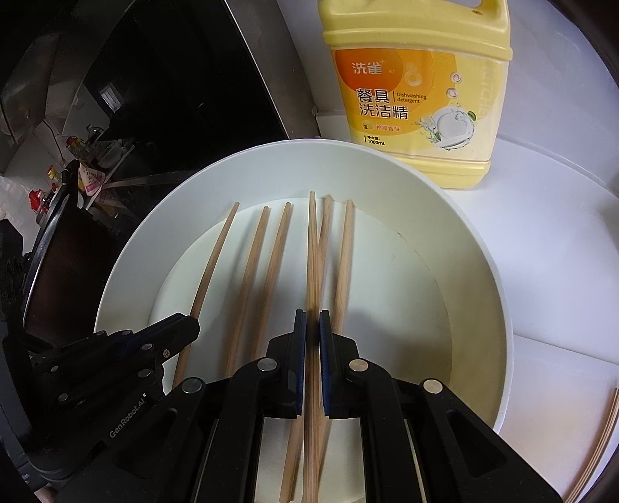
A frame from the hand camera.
Distance from camera: which is greater, the surface at [438, 169] or the surface at [441, 351]?
My answer is the surface at [438, 169].

Which is at a greater distance from the camera, the surface at [453, 233] or the surface at [259, 395]?
The surface at [453, 233] is deeper.

What's the camera depth reading for the surface at [390, 69]?
Estimated at 11.4 cm.

need distance the surface at [438, 169] to the surface at [259, 395]
About 21.1 cm, straight-line.

How far from the camera would you say the surface at [415, 253] is?
I'd say 15.8 cm.

Tell me how far into the scene the surface at [493, 248] sits, measured from the camera.
Approximately 16.5 cm.

Quick check: how far is the surface at [415, 253] from the surface at [390, 69]?
Looks like 13.3 cm.

